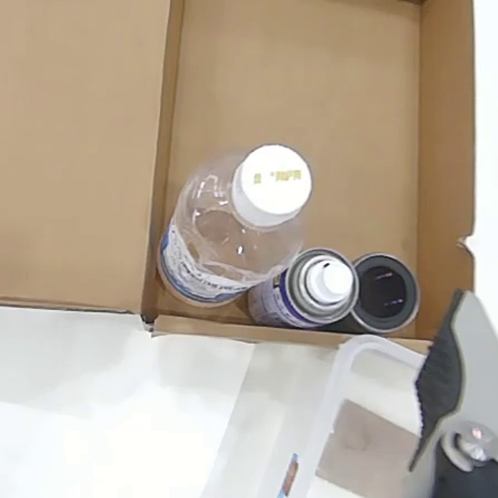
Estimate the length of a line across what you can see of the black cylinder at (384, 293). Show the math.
True size ~ 5.0 cm
Edges: (377, 333), (391, 256)
Apparent size = sqrt((391 - 377)**2 + (333 - 256)**2) = 78 px
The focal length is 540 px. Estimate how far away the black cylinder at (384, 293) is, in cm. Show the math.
Distance from the camera = focal length * true size / apparent size = 540 * 5.0 / 78 = 34.6 cm
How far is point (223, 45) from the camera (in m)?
0.418
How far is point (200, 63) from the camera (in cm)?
41.4
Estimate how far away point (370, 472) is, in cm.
39.0
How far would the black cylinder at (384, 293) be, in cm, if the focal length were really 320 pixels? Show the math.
Distance from the camera = focal length * true size / apparent size = 320 * 5.0 / 78 = 20.5 cm
